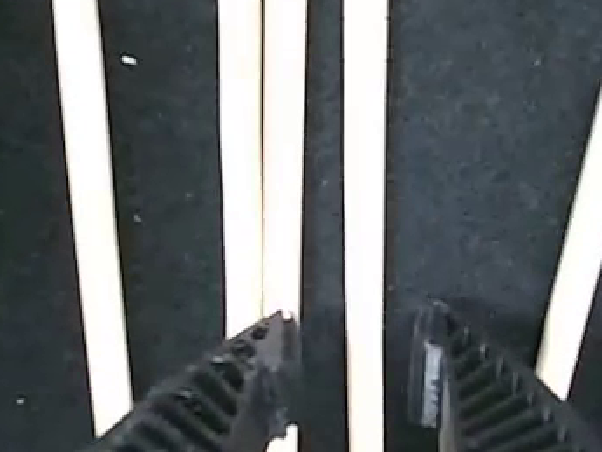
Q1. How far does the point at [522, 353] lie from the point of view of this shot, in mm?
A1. Depth: 126 millimetres.

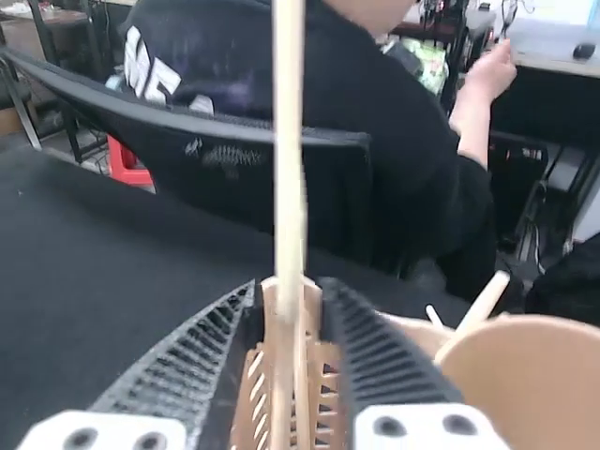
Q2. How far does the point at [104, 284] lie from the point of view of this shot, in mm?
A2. Depth: 372 millimetres.

